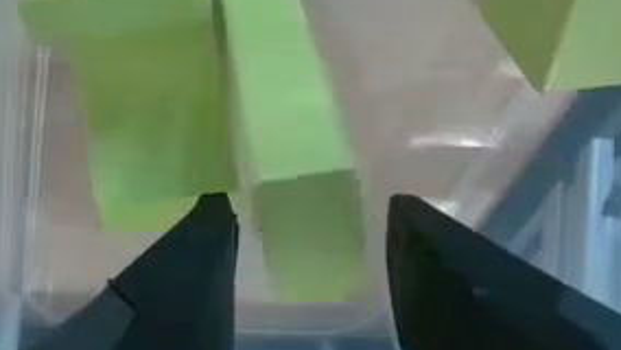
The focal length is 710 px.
The depth of the surface at (x=440, y=305) is 0.088 m.
In this image, the surface at (x=554, y=134) is behind the surface at (x=267, y=162) by roughly 0.109 m.
The photo places the surface at (x=523, y=331) at a depth of 0.070 m.
The actual distance between the surface at (x=554, y=134) and the surface at (x=116, y=324) is close to 0.167 m.
When the surface at (x=440, y=149) and the surface at (x=245, y=55) are compared by camera distance, the farther is the surface at (x=440, y=149).
